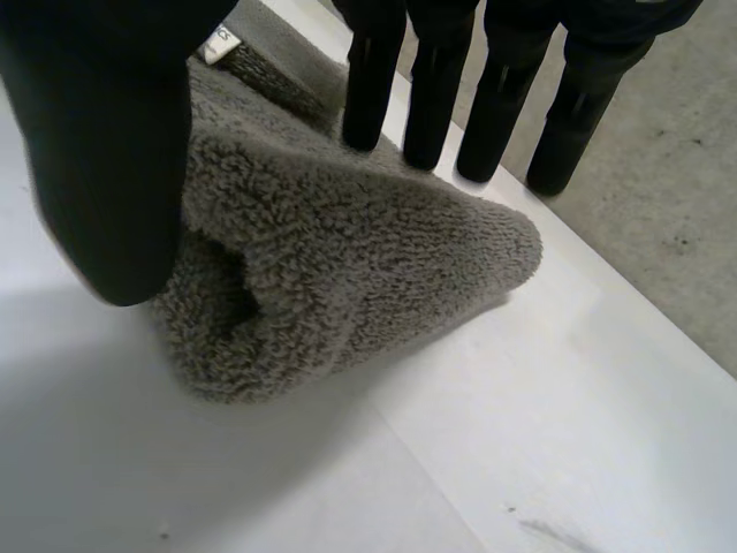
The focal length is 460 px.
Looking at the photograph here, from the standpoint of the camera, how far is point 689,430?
308 millimetres

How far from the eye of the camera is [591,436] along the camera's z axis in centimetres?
22.5

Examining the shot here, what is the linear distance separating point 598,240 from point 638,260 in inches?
2.14

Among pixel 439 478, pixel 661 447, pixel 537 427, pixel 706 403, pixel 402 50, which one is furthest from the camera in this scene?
pixel 402 50

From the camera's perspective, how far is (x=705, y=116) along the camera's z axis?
0.517m

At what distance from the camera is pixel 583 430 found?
22.4 cm

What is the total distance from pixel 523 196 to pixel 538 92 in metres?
0.151

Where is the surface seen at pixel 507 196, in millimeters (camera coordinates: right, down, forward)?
(171, -91, 543)

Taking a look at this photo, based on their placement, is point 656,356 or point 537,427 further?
point 656,356

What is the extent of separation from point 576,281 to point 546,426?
0.245 m

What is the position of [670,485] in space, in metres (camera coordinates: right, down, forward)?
(0.160, 0.111, 0.234)

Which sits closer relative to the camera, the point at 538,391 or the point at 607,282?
the point at 538,391

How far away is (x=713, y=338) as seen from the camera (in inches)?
21.35

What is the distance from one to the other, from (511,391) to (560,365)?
64mm

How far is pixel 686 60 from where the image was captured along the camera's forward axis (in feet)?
1.704

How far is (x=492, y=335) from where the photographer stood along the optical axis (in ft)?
0.781

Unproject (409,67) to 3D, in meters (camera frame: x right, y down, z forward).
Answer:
(0.071, -0.324, 0.714)

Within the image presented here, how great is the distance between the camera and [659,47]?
533mm

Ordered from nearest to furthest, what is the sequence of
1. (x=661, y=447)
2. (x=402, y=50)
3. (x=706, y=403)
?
(x=661, y=447)
(x=706, y=403)
(x=402, y=50)

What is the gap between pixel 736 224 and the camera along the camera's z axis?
515 mm

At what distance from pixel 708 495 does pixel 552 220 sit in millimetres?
384

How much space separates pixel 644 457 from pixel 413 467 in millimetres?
162
